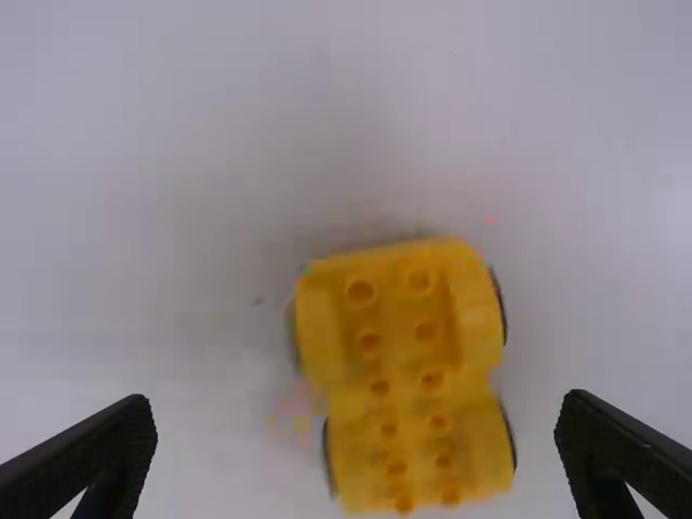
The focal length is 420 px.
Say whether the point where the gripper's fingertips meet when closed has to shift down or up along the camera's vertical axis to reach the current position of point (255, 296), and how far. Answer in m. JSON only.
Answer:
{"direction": "up", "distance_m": 0.024}

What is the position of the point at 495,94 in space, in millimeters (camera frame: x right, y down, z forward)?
(40, -48, 118)

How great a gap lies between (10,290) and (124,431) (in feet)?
0.284

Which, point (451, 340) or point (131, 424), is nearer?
point (131, 424)

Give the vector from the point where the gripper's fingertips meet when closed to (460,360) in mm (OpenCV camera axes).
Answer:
(28, -8, 19)

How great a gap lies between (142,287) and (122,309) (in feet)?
0.036

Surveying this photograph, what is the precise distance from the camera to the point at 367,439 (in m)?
0.127

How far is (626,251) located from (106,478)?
153mm

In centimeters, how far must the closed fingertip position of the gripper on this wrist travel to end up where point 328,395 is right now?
2.7

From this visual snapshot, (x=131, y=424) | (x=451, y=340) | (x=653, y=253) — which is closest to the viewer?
(x=131, y=424)

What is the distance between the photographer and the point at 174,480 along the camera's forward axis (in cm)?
16.2

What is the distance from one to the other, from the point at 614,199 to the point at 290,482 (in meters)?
0.153

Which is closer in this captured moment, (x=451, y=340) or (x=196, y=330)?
(x=451, y=340)

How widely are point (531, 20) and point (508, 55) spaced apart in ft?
0.033

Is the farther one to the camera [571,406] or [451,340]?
[451,340]

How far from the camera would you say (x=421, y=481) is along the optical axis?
5.24 inches

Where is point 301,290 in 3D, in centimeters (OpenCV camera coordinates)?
(-1.4, 0.7, 11.3)

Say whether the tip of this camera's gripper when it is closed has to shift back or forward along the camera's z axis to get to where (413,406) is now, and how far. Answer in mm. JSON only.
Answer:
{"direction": "forward", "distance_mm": 30}

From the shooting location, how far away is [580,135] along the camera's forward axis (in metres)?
0.123

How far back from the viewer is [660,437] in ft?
0.229

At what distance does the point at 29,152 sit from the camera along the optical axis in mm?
120

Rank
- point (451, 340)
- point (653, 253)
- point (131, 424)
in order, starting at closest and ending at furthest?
1. point (131, 424)
2. point (451, 340)
3. point (653, 253)

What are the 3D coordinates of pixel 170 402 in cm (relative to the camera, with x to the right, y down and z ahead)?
(-6.6, 5.0, 15.0)

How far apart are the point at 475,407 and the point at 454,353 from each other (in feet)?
0.079

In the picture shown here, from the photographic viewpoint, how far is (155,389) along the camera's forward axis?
5.82 inches

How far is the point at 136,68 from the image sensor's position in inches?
4.48

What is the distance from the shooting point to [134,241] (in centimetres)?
13.0
